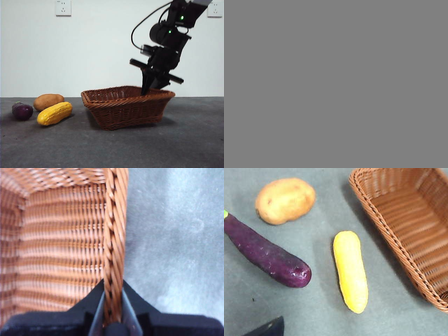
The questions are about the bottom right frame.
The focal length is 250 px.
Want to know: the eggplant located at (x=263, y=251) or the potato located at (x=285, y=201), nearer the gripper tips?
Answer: The eggplant.
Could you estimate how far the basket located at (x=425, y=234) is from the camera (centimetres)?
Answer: ~48.7 cm.
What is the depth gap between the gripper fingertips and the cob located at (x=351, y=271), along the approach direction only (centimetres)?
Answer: ~22.4 cm.
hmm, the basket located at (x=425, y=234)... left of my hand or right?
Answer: Right.
